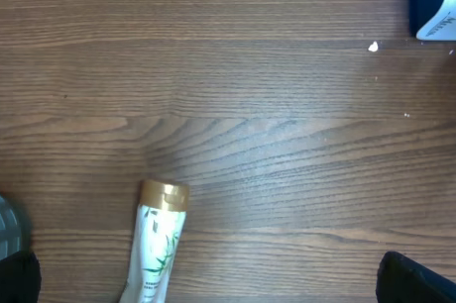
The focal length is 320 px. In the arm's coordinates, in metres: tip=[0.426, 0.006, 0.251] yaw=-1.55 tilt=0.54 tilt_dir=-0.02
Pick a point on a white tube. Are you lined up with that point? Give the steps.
White tube: at (162, 207)
Going straight down, the gripper lands at: (198, 206)
Offset right in the picture ≈ -0.034 m
Offset up in the picture ≈ 0.002 m
Picture right, in the arm's axes = (cos(yaw), sin(yaw)) = (cos(-1.55), sin(-1.55)) = (0.021, -1.000)
Picture up, in the arm's axes = (-sin(yaw), cos(yaw)) = (1.000, 0.021)
Move = offset right * picture right + offset up * picture up = -0.034 * (0.021, -1.000) + 0.002 * (1.000, 0.021) = (0.001, 0.034) m
New position = tip + move = (0.426, 0.006) + (0.001, 0.034) = (0.427, 0.040) m
Length of the move = sqrt(0.001^2 + 0.034^2) = 0.034 m
Lined up (within 0.02 m)? 0.034 >= 0.02, so no
